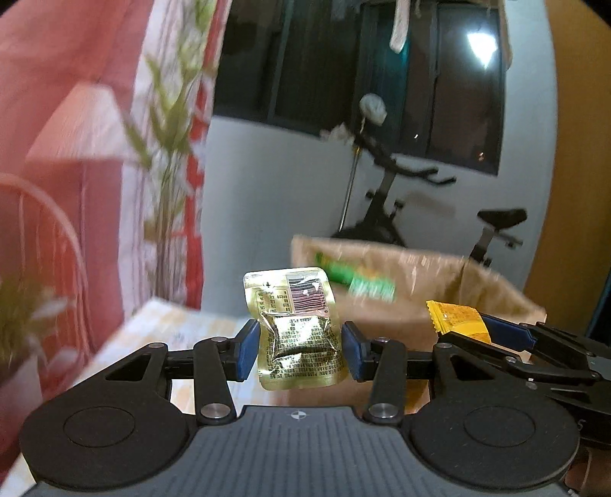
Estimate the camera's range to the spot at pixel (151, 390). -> Looks like 6 cm.
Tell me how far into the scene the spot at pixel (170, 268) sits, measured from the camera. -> 70 cm, roughly.
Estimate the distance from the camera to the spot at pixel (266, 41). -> About 120 cm.
